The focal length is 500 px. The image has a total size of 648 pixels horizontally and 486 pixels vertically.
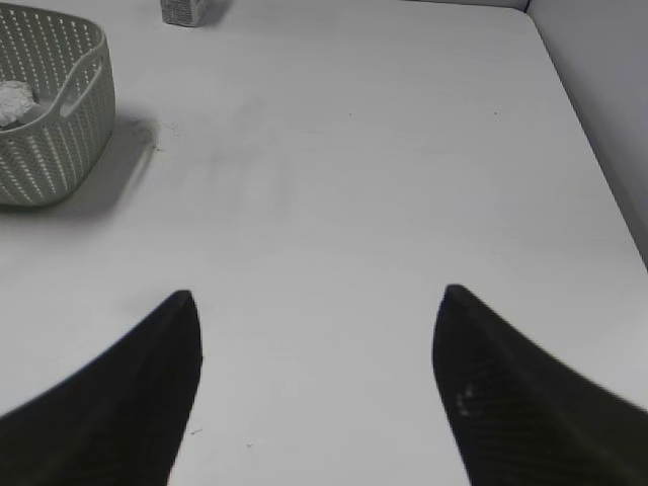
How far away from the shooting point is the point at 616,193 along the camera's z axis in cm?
48.5

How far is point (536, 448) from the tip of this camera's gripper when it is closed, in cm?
5.8

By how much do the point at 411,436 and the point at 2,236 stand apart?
0.34 meters

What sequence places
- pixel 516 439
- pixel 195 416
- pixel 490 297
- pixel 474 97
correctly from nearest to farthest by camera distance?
pixel 516 439, pixel 195 416, pixel 490 297, pixel 474 97

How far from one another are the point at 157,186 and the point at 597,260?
0.37m

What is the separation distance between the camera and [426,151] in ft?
1.53

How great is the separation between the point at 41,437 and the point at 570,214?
1.444ft

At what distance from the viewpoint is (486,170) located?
17.91 inches

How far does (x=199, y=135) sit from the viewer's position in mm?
468

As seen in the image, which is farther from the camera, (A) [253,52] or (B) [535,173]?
(A) [253,52]

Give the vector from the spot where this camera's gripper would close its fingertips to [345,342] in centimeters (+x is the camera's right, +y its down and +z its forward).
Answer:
(1.5, 5.6, 22.3)

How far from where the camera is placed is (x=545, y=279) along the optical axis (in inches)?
15.15

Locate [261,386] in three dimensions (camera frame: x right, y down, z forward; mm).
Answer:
(-42, 105, 323)

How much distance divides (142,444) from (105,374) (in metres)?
0.01

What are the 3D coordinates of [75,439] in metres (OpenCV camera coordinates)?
(-0.032, 0.028, 0.064)

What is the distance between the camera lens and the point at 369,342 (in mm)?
345

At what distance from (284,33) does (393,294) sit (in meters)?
0.36

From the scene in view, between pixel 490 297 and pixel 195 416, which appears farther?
pixel 490 297

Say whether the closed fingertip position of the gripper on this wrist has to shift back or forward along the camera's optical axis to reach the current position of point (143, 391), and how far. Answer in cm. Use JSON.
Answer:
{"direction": "back", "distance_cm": 3.7}

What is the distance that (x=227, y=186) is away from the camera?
1.407ft

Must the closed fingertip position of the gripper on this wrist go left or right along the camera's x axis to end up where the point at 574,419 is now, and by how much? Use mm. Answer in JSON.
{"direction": "right", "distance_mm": 35}

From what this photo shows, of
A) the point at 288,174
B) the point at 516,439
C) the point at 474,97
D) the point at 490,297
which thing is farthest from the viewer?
the point at 474,97

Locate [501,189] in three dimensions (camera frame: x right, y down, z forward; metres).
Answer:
(0.155, -0.031, 0.442)

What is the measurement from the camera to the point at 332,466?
11.63 inches

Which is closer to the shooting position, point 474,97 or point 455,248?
point 455,248

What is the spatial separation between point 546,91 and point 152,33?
0.44 m

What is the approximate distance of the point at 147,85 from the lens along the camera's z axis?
50.9 centimetres
